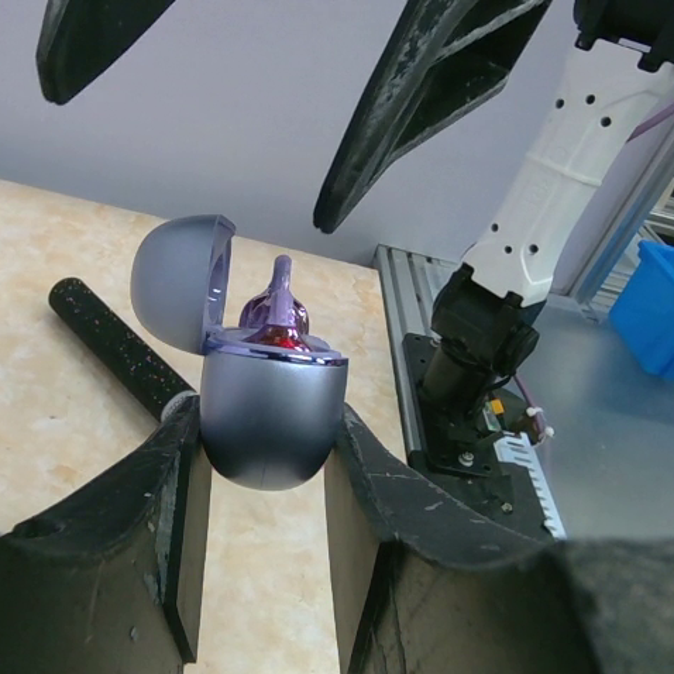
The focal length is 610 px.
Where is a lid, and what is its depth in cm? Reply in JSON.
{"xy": [182, 257], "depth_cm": 10.8}
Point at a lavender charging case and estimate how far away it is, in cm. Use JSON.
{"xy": [274, 372], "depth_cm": 10.3}
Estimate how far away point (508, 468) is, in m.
0.56
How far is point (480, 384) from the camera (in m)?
0.56
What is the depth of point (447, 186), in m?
0.81
